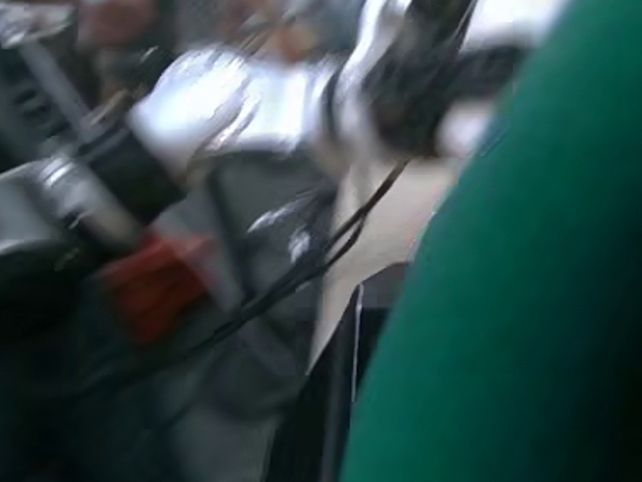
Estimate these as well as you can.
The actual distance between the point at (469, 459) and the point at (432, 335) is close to 0.012m.
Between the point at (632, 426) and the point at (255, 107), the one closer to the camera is the point at (632, 426).
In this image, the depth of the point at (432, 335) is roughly 0.065m.
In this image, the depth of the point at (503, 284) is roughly 0.062m.
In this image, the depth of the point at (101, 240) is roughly 0.369m.
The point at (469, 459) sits 0.063m from the camera.
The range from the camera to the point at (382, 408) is 0.067m.
